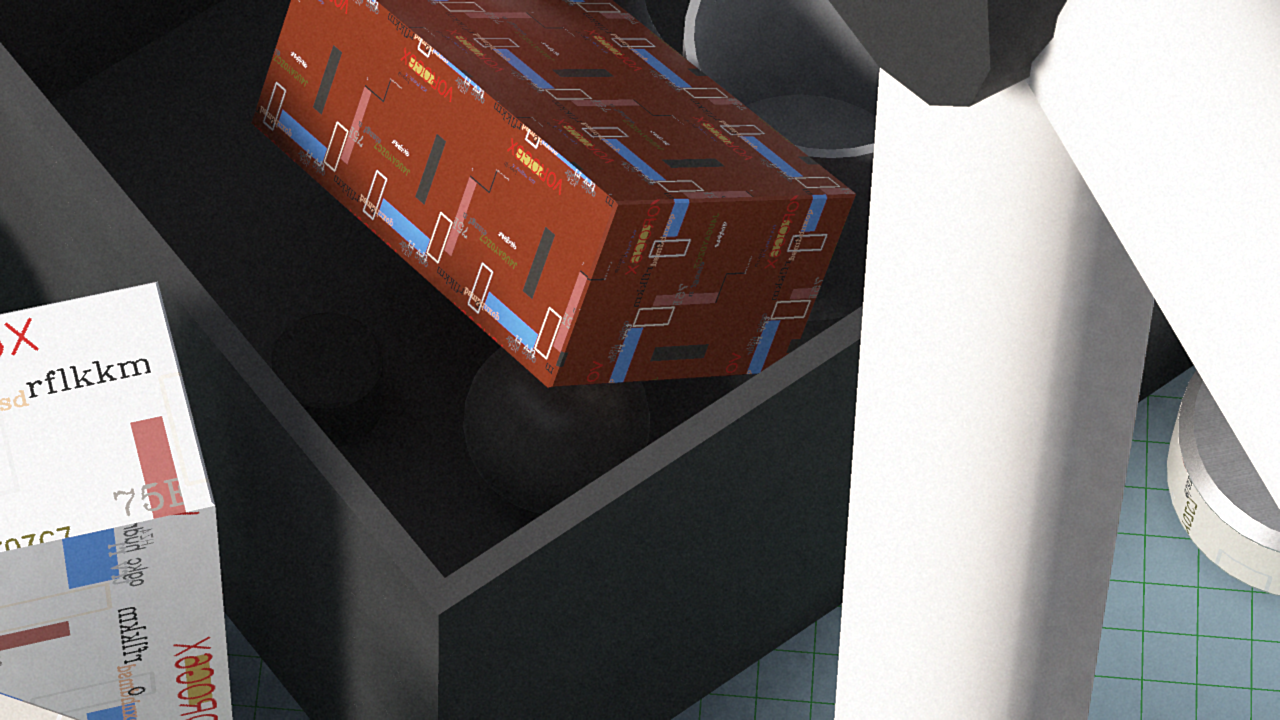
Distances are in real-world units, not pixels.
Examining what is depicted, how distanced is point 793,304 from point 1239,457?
15.5cm

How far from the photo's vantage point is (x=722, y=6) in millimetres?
1485

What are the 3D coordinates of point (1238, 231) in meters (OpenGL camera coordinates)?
(0.089, 0.019, -0.712)

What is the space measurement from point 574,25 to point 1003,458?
1.975 ft

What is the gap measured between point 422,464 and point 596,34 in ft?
0.483

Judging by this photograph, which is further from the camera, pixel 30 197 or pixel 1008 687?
pixel 30 197

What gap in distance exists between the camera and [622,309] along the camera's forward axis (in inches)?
53.45

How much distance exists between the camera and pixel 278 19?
1.564 meters

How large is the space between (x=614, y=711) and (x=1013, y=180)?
64.1 cm

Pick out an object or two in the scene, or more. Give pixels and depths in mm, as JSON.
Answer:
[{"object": "ball", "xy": [548, 432], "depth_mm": 1432}]

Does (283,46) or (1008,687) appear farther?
(283,46)

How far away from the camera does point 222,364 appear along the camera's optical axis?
1.314m

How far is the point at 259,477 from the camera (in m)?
1.344

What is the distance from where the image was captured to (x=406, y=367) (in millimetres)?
1500

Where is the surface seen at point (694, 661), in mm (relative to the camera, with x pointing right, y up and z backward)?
(16, -89, -1422)

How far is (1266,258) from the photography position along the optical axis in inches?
27.95

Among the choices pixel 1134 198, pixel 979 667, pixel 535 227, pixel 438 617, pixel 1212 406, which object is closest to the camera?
pixel 1134 198

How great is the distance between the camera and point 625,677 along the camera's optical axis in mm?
1394
